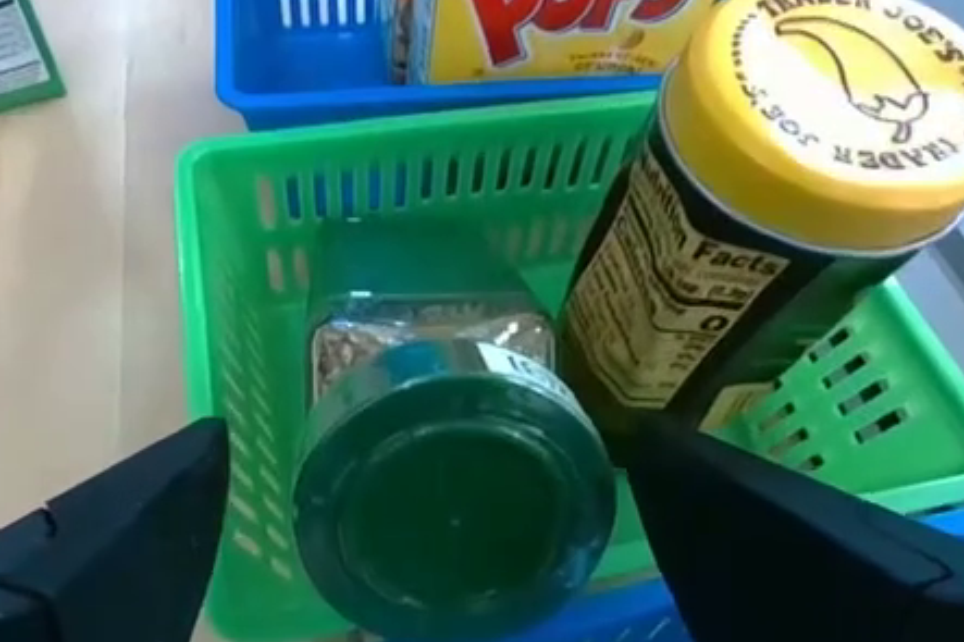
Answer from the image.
Question: If the photo is cropped starting at the upper edge, would the upright yellow-lidded jar at (797, 186) be removed before the green-lidded jar at (453, 479)?
Answer: yes

Question: In a NumPy image array indexed as img[row, col] with row 0 at the top, is the row index of the green-lidded jar at (453, 479) larger than that of the upright yellow-lidded jar at (797, 186)?
Answer: yes

Question: Which side of the frame, right or left, holds the upright yellow-lidded jar at (797, 186)?
Answer: right

Question: If the arm carries something sideways from the green-lidded jar at (453, 479) to the upright yellow-lidded jar at (797, 186), which direction does it move across the picture, left or right?
Answer: right

